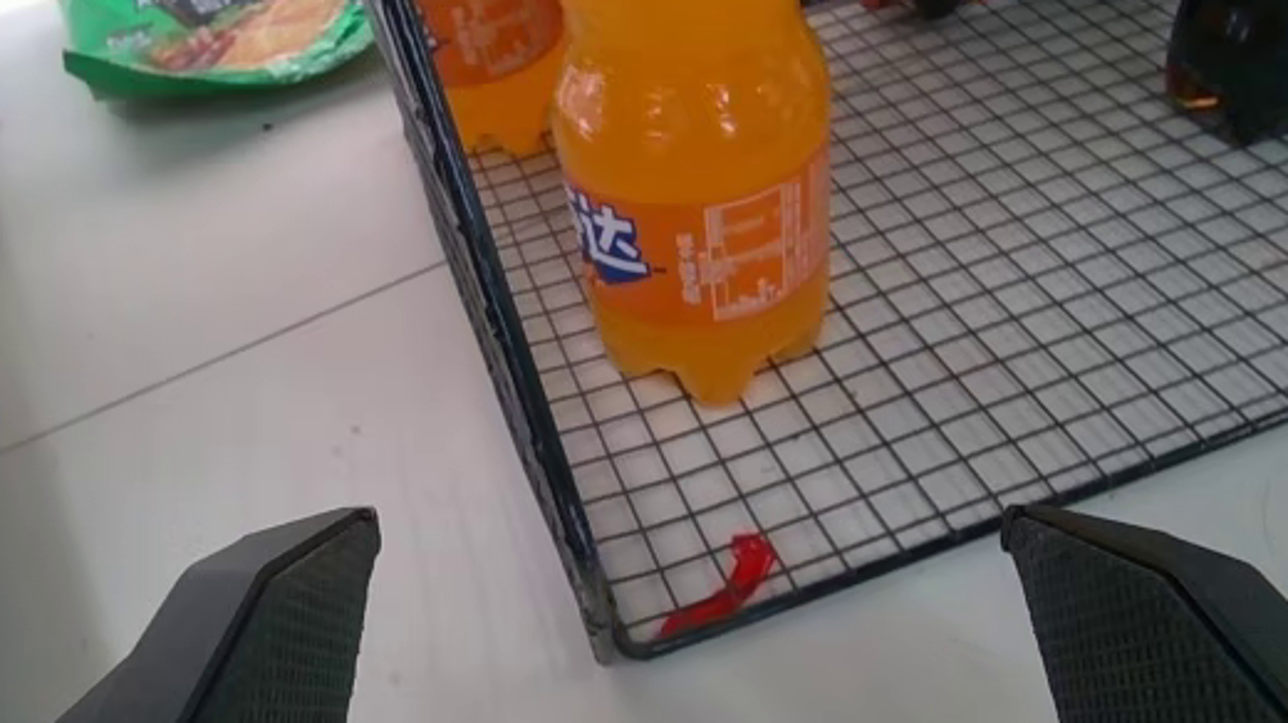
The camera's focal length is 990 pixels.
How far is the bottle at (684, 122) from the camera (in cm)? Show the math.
Real span ≈ 5.9 cm
Edges: (553, 127), (828, 118)
Span in the image = sqrt((828 - 553)^2 + (127 - 118)^2) = 275 px
Distance from the camera = focal length * real span / span in the image = 990 * 5.9 / 275 = 21.2 cm
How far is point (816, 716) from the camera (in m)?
0.194
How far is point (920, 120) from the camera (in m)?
0.328
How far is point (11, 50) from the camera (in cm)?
47.0
